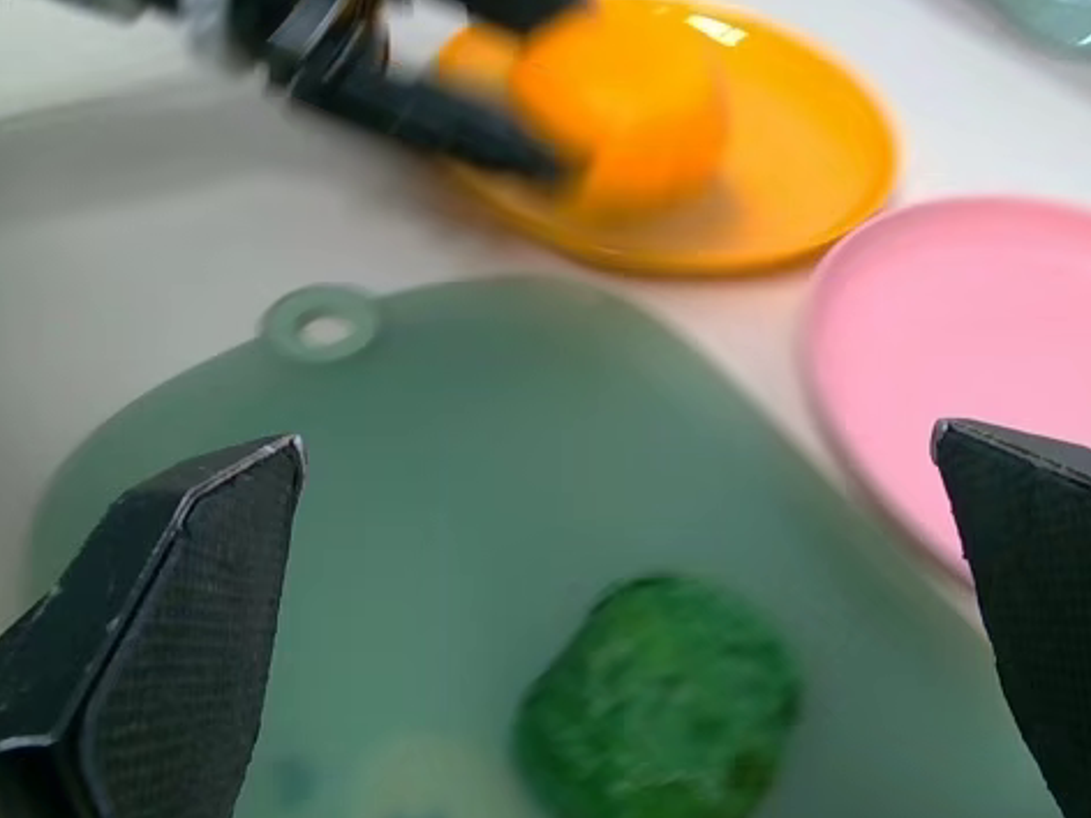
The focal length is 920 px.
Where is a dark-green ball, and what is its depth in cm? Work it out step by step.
Position in the image: (650, 733)
Edge pixels: (569, 646), (760, 799)
Apparent size = √((760 − 569)² + (799 − 646)²) = 245 px
Physical size ≈ 4.8 cm
Depth = focal length × physical size ÷ apparent size = 920 × 4.8 ÷ 245 = 18.0 cm
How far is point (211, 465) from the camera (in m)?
0.083
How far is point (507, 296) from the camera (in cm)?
32.1
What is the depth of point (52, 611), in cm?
6.3
